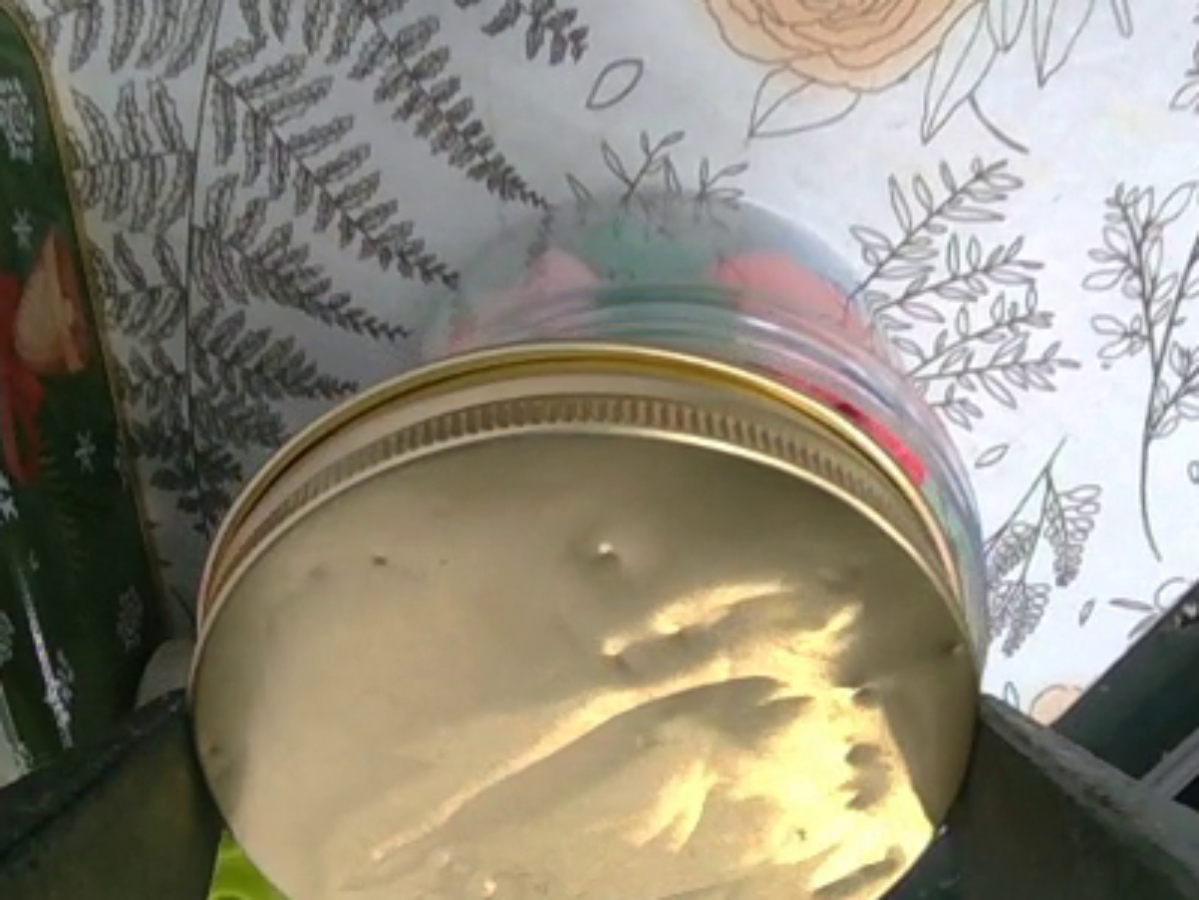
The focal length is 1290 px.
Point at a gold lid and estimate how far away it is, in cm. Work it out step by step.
Position in the image: (587, 656)
Endpoints: (195, 672), (976, 672)
Apparent size = 976 - 195 = 781 px
Actual size ~ 7.6 cm
Distance from the camera = focal length * actual size / apparent size = 1290 * 7.6 / 781 = 12.6 cm
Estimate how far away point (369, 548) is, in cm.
11.5
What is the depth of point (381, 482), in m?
0.111
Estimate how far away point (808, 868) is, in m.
0.138
